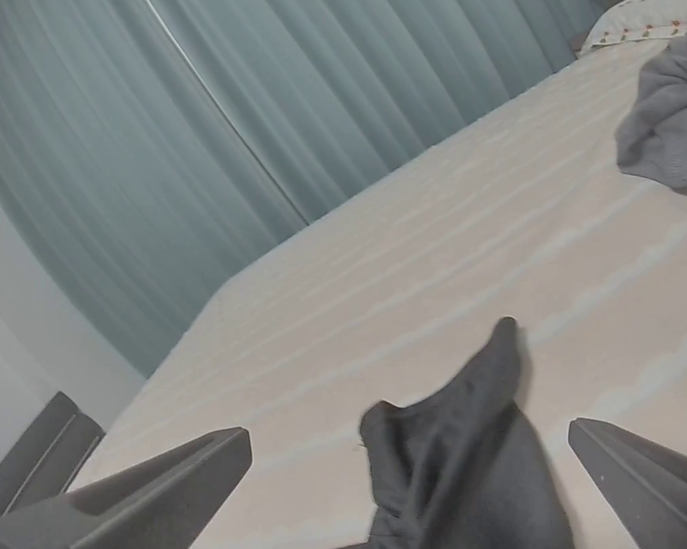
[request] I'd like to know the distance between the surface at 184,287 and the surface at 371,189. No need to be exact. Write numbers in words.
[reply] One hundred twenty-seven centimetres.
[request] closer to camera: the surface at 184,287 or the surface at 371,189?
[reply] The surface at 371,189.
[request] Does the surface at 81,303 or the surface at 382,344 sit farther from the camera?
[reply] The surface at 81,303.
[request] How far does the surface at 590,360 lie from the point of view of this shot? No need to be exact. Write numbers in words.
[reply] Sixteen centimetres.
